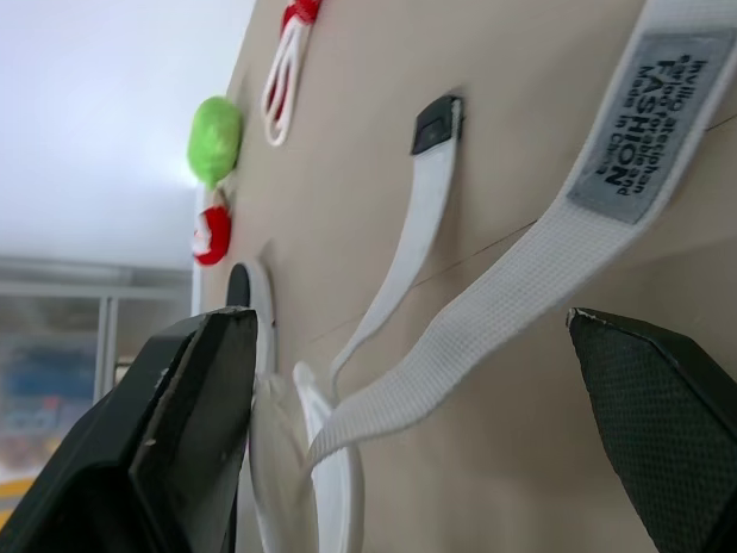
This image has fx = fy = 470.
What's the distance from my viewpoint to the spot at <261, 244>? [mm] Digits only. 422
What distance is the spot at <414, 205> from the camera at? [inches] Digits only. 6.4
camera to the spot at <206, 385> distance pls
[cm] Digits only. 6.7
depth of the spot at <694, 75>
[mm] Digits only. 86
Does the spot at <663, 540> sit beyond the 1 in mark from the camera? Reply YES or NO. YES.
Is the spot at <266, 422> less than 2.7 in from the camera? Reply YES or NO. NO.
